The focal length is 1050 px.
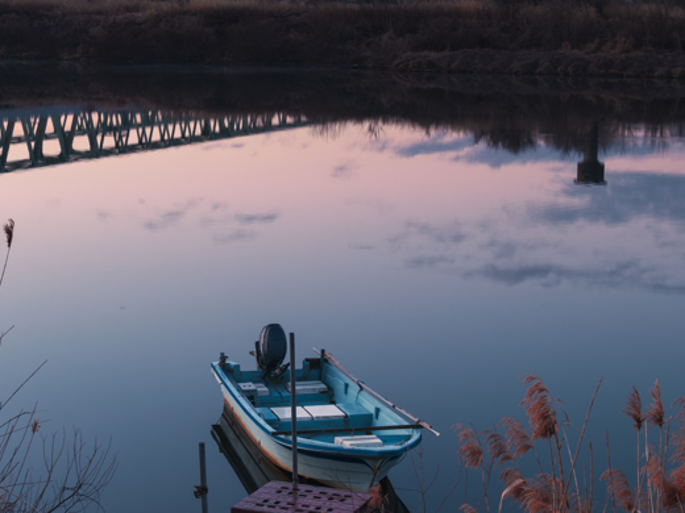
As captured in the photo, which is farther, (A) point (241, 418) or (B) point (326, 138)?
(B) point (326, 138)

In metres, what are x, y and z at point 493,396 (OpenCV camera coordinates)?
(1.58, 1.47, 11.27)

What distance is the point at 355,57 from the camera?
191 feet

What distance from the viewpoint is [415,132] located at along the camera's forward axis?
32.9 metres

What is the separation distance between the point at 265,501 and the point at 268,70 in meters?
51.3

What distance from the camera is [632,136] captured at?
3155 cm

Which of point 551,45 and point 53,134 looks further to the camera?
point 551,45

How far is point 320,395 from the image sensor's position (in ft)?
35.6

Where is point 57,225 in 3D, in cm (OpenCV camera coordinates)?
(-533, -58, 1949)

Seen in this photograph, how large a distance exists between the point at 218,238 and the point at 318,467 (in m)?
10.2

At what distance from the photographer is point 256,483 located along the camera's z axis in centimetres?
953

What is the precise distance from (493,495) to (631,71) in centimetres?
4322

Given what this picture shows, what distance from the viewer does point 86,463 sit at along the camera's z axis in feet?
31.4

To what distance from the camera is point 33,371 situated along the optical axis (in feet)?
35.2

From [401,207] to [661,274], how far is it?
6.55 meters

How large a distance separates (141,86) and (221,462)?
1562 inches

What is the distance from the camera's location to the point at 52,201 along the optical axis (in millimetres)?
21779

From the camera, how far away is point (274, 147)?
2983 centimetres

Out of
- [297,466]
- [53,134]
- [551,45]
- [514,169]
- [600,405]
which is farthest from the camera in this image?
[551,45]

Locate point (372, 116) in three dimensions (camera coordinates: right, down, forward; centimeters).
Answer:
(103, -491, 3669)

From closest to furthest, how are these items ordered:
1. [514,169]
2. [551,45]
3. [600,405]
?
[600,405], [514,169], [551,45]

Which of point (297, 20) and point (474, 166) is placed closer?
point (474, 166)

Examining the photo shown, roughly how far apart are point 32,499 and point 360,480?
8.70 feet
